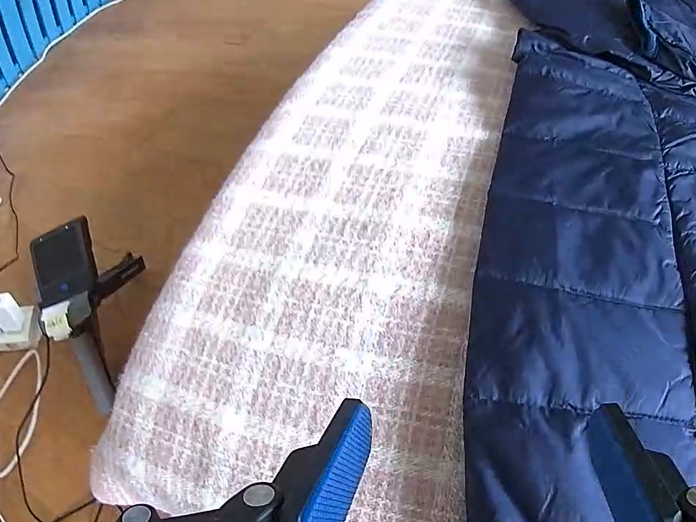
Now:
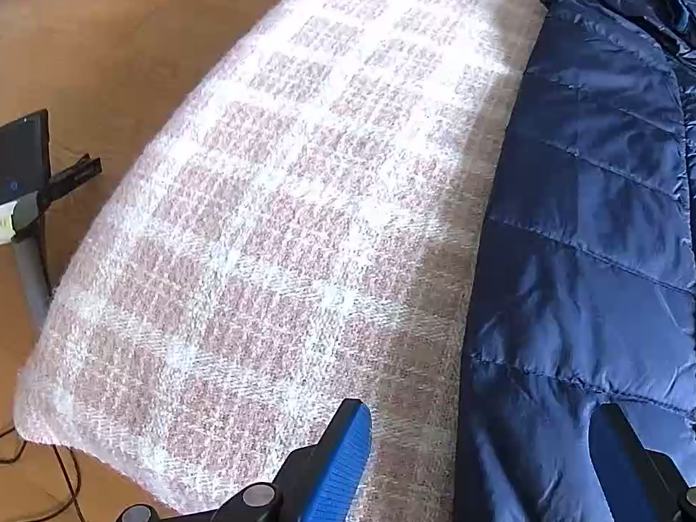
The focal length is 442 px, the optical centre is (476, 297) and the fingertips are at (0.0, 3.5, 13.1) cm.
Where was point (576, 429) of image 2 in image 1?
[568, 447]
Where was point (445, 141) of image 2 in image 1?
[436, 212]
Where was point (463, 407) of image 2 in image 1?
[466, 440]
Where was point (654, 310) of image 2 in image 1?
[640, 332]
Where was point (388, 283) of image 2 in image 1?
[398, 344]
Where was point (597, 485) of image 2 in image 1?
[598, 493]
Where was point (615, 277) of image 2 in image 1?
[599, 308]
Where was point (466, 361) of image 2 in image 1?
[466, 401]
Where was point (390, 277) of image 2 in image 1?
[400, 338]
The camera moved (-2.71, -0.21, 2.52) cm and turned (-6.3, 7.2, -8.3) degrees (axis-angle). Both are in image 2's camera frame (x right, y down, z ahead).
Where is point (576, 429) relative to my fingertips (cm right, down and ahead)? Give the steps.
In image 1: (568, 447)
Lens distortion: small
Without the rotation = (568, 447) rotated by (6.3, -7.2, 8.3) degrees = (491, 400)
Parallax in x = 491 − 576 = -85 px
Pixels from centre = 491 − 476 = 15 px
Depth = (focal length × move right − pixels from centre × move ahead) ÷ parallax = (442 × (-2.71) − 15 × 2.52) ÷ (-85) = (-1197.82 − 37.8) ÷ (-85) = -1235.62 ÷ (-85) = 14.5 cm
Right of the camera ≈ 3.5 cm
Down from the camera ≈ 4.6 cm
Offset = (right, down, depth) − fingertips = (3.5, 4.6, 14.5) − (0.0, 3.5, 13.1) = (3.5, 1.1, 1.4) cm
Would closing now pinch that exact spot? maybe
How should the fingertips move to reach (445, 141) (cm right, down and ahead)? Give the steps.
In image 1: (436, 212)
Lens distortion: small
Without the rotation = (436, 212) rotated by (6.3, -7.2, 8.3) degrees = (394, 149)
Parallax in x = 394 − 445 = -51 px
Pixels from centre = 394 − 476 = -82 px
Depth = (focal length × move right − pixels from centre × move ahead) ÷ parallax = (442 × (-2.71) − (-82) × 2.52) ÷ (-51) = (-1197.82 − (-206.64)) ÷ (-51) = -991.18 ÷ (-51) = 19.4 cm
Right of the camera ≈ -1.5 cm
Down from the camera ≈ -7.3 cm
Offset = (right, down, depth) − fingertips = (-1.5, -7.3, 19.4) − (0.0, 3.5, 13.1) = (-1.5, -10.8, 6.3) cm
Would closing now pinch that exact spot? no
